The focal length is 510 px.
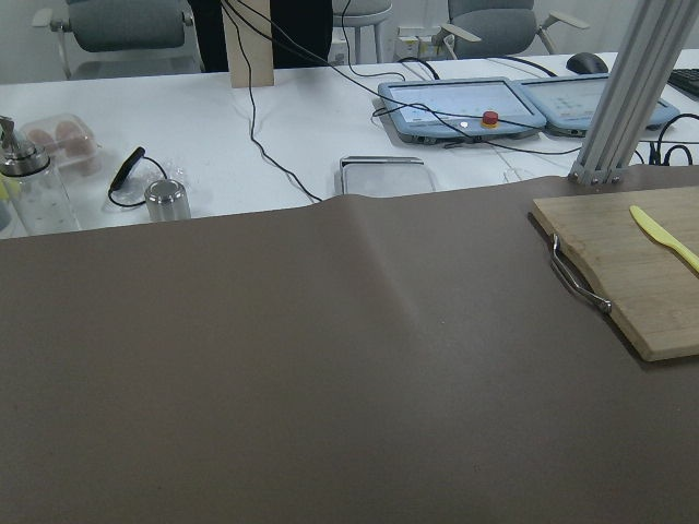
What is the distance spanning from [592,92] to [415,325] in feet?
2.924

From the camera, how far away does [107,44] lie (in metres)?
1.976

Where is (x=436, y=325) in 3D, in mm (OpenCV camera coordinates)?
(83, 59, 488)

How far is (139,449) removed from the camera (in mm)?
384

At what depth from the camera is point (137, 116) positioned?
0.998 m

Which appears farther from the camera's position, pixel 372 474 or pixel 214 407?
pixel 214 407

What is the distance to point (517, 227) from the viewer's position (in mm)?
607

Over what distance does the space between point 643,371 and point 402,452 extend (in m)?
0.239

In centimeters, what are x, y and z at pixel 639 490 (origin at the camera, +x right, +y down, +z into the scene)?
(21.5, 16.8, 37.5)

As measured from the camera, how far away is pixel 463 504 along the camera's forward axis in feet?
1.192

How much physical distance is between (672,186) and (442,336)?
442 mm

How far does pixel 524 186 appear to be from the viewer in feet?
2.199

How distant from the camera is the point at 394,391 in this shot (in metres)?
0.431

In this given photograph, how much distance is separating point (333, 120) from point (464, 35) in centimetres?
103.4

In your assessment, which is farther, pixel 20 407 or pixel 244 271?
pixel 244 271

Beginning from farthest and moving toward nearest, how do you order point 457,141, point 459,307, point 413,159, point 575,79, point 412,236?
point 575,79 > point 457,141 > point 413,159 > point 412,236 > point 459,307

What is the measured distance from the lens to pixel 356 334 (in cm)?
47.6

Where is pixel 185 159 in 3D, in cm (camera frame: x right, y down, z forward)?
(-28.8, -18.4, 88.9)

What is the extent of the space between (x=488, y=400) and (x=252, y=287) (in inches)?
9.83

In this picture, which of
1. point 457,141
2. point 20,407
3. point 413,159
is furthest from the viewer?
point 457,141

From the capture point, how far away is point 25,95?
1.048 metres

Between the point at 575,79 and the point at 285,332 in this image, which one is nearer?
the point at 285,332

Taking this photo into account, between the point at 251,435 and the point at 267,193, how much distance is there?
19.51 inches
